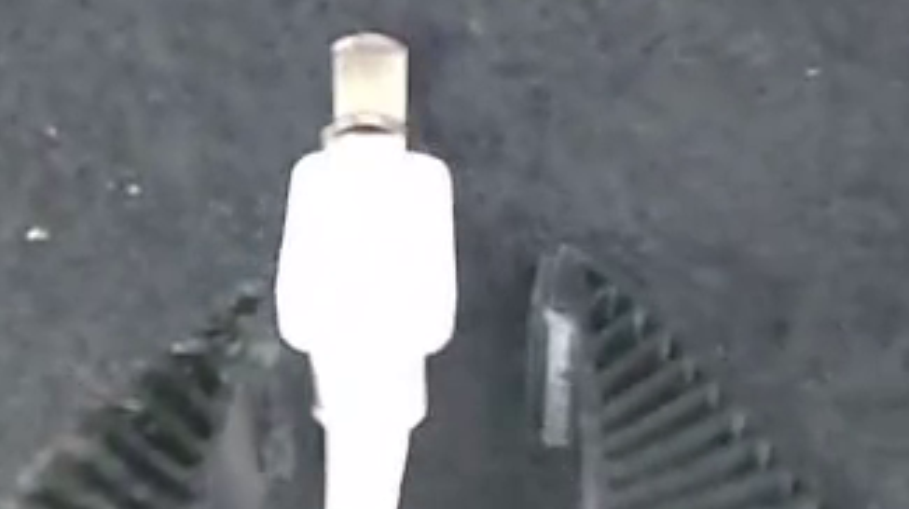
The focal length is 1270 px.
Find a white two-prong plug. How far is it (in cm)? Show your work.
Location: (367, 258)
Edges: (275, 295), (457, 295)
Apparent span = 457 - 275 = 182 px
Real span ≈ 1.6 cm
Depth = focal length * real span / apparent span = 1270 * 1.6 / 182 = 11.2 cm
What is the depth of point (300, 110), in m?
0.117
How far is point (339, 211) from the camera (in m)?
0.109
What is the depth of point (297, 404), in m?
0.120
